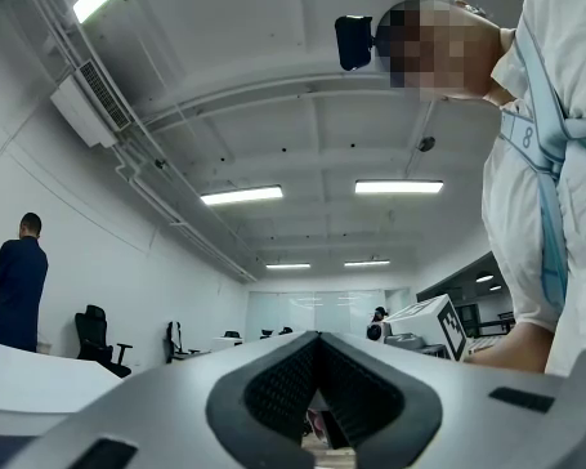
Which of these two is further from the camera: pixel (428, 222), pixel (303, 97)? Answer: pixel (428, 222)
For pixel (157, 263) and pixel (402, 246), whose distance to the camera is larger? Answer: pixel (402, 246)
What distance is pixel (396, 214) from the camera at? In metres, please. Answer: 3.97
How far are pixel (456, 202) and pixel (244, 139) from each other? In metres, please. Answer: 4.04
